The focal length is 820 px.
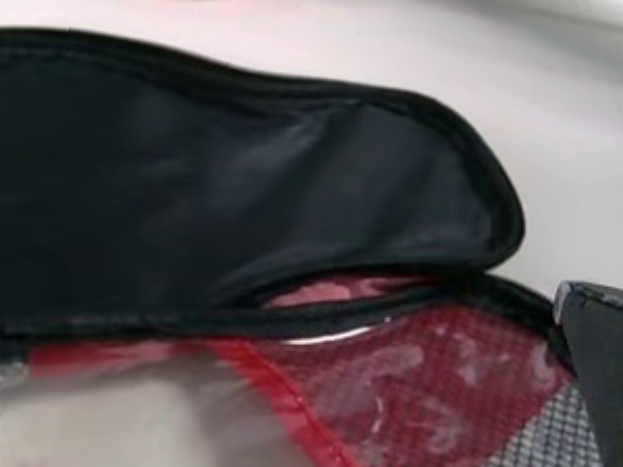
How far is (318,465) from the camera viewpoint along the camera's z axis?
0.753ft

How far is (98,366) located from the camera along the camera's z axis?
242mm

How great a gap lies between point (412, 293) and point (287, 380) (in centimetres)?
5.6

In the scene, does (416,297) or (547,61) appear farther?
(547,61)

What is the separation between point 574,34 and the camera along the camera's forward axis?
0.432m

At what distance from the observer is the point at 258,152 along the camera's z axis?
31.6 centimetres

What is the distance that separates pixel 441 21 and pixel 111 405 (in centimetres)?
27.2

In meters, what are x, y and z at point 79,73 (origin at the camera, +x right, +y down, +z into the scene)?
(-0.097, -0.067, 0.338)

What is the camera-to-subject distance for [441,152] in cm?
33.0

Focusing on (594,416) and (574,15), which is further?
(574,15)

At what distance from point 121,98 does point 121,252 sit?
0.089 metres

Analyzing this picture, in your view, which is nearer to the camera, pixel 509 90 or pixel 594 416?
pixel 594 416

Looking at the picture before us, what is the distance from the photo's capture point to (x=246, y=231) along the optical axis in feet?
0.930

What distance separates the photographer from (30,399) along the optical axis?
231mm

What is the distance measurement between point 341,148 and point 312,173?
0.066ft

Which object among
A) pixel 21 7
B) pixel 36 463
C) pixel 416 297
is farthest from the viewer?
pixel 21 7

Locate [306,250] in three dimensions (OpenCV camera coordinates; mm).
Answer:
(-2, 6, 279)

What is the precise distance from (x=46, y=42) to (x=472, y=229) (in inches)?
7.64

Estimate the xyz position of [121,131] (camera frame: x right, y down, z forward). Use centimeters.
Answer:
(-7.4, -4.0, 31.6)

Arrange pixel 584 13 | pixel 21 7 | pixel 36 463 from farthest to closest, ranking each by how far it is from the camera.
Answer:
1. pixel 584 13
2. pixel 21 7
3. pixel 36 463

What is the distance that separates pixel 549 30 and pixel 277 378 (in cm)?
27.1

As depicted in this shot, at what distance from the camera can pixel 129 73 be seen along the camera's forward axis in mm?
343

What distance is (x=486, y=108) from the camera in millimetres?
374
